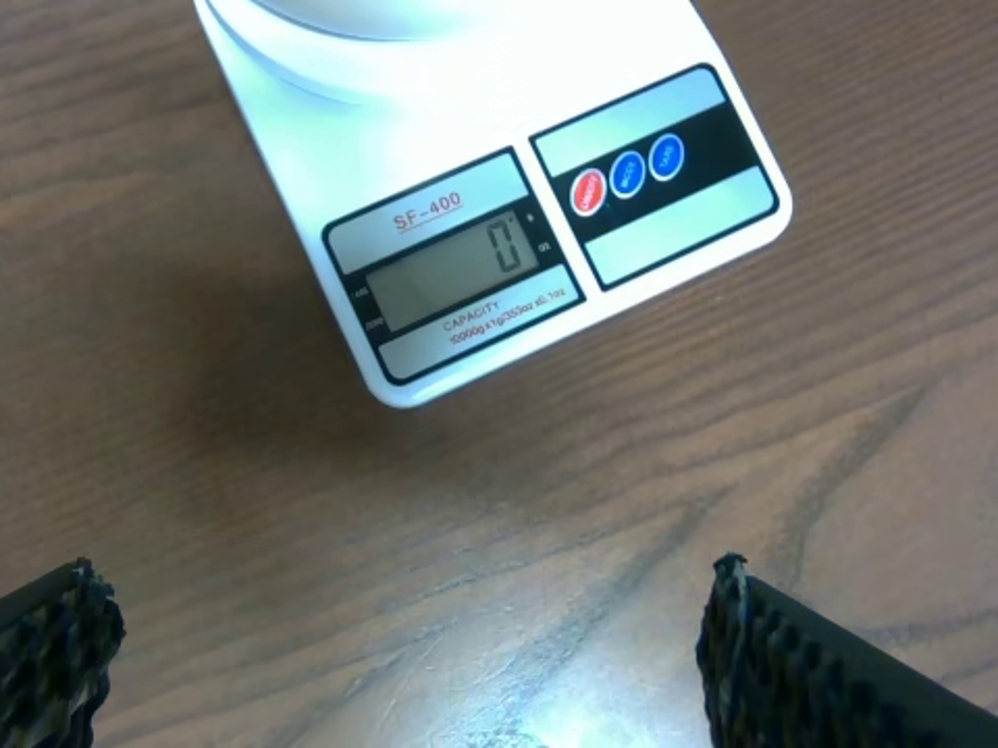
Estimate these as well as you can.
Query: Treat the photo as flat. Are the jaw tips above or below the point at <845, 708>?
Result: Above
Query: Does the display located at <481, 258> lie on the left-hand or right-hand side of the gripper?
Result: Right
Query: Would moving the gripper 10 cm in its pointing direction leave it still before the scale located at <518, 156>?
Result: Yes
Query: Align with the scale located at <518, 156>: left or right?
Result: Right
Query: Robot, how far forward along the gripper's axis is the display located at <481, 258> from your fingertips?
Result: 0.14 m
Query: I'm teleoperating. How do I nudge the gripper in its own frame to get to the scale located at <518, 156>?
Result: 0.03 m right, then 0.04 m up, then 0.15 m forward
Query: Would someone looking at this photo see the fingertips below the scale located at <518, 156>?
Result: Yes
